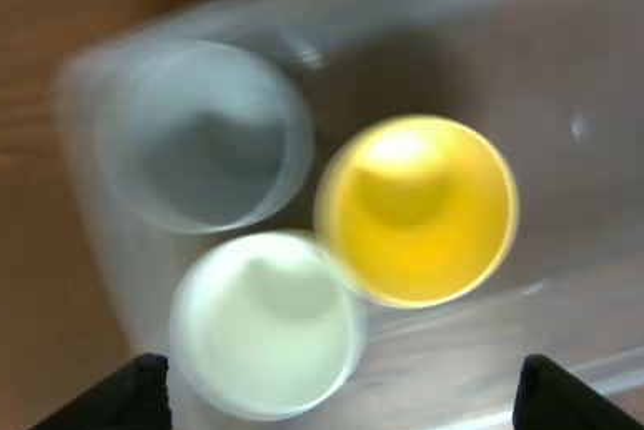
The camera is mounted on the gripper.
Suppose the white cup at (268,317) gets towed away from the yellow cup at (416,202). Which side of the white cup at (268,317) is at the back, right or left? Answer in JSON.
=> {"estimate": "right"}
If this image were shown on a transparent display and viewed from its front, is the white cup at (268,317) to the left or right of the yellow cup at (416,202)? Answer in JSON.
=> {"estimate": "left"}
